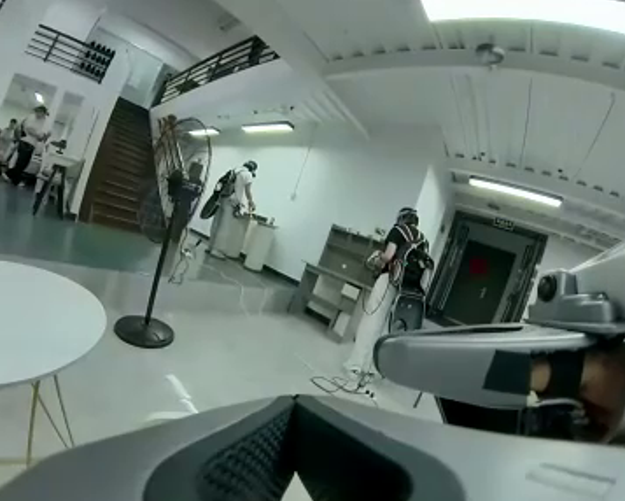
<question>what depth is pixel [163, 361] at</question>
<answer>1.360 m.</answer>
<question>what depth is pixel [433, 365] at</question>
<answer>0.116 m.</answer>
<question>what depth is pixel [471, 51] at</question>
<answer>1.643 m.</answer>
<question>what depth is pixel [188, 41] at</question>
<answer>5.354 m.</answer>
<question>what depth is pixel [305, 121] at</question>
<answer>4.388 m.</answer>
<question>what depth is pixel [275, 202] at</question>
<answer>4.414 m.</answer>
